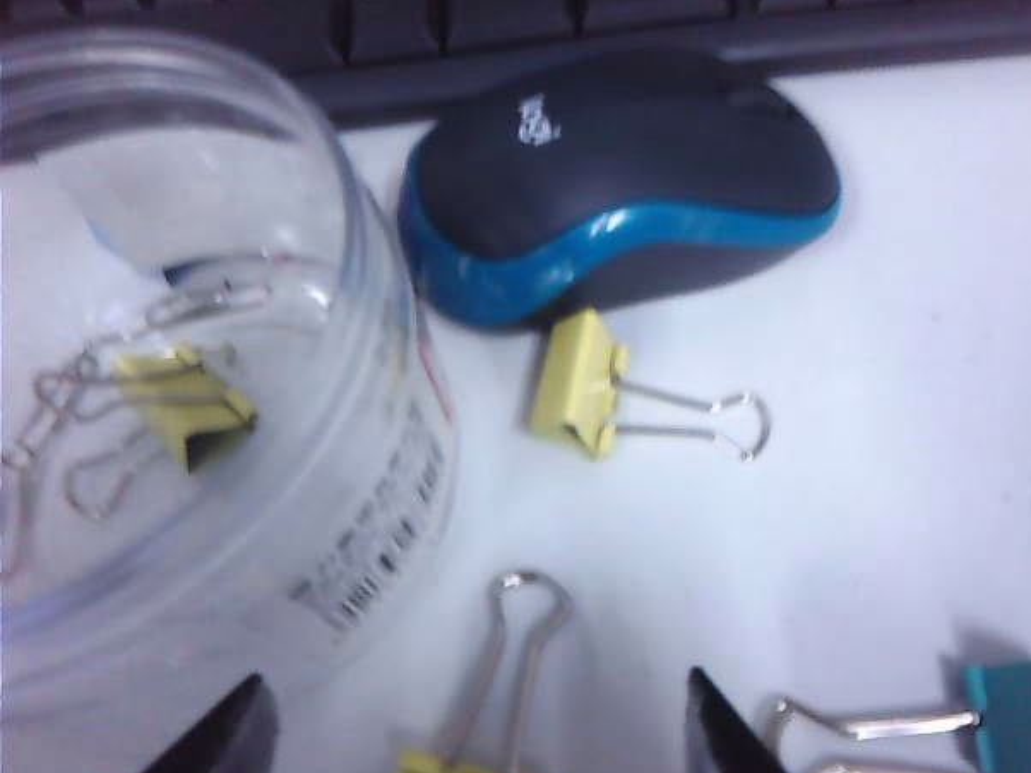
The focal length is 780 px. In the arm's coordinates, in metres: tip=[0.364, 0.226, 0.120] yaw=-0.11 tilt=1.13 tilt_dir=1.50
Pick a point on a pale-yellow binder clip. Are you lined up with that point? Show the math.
Pale-yellow binder clip: pixel (579, 388)
Where the gripper would land if lowered vertically: (531, 741)
Offset right in the picture ≈ 0.010 m
Offset up in the picture ≈ 0.059 m
Picture right, in the arm's axes = (cos(yaw), sin(yaw)) = (cos(-0.11), sin(-0.11)) = (0.994, -0.110)
Picture up, in the arm's axes = (-sin(yaw), cos(yaw)) = (0.110, 0.994)
Move = offset right · picture right + offset up · picture up = 0.010 · (0.994, -0.110) + 0.059 · (0.110, 0.994) = (0.016, 0.058) m
New position = tip + move = (0.364, 0.226) + (0.016, 0.058) = (0.380, 0.284) m
Length of the move = √(0.016² + 0.058²) = 0.060 m
Lined up (within 0.02 m)? 0.060 ≥ 0.02, so no
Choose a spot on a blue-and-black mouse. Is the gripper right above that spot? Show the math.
Blue-and-black mouse: pixel (613, 179)
Where the gripper would land if lowered vertically: (531, 741)
Offset right in the picture ≈ 0.017 m
Offset up in the picture ≈ 0.092 m
Picture right, in the arm's axes = (cos(yaw), sin(yaw)) = (cos(-0.11), sin(-0.11)) = (0.994, -0.110)
Picture up, in the arm's axes = (-sin(yaw), cos(yaw)) = (0.110, 0.994)
Move = offset right · picture right + offset up · picture up = 0.017 · (0.994, -0.110) + 0.092 · (0.110, 0.994) = (0.027, 0.090) m
New position = tip + move = (0.364, 0.226) + (0.027, 0.090) = (0.391, 0.316) m
Length of the move = √(0.027² + 0.090²) = 0.094 m
Lined up (within 0.02 m)? 0.094 ≥ 0.02, so no
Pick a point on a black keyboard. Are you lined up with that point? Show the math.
Black keyboard: pixel (382, 45)
Where the gripper would land if lowered vertically: (531, 741)
Offset right in the picture ≈ -0.039 m
Offset up in the picture ≈ 0.155 m
Picture right, in the arm's axes = (cos(yaw), sin(yaw)) = (cos(-0.11), sin(-0.11)) = (0.994, -0.110)
Picture up, in the arm's axes = (-sin(yaw), cos(yaw)) = (0.110, 0.994)
Move = offset right · picture right + offset up · picture up = -0.039 · (0.994, -0.110) + 0.155 · (0.110, 0.994) = (-0.022, 0.158) m
New position = tip + move = (0.364, 0.226) + (-0.022, 0.158) = (0.342, 0.384) m
Length of the move = √((-0.022)² + 0.158²) = 0.160 m
Lined up (within 0.02 m)? 0.160 ≥ 0.02, so no
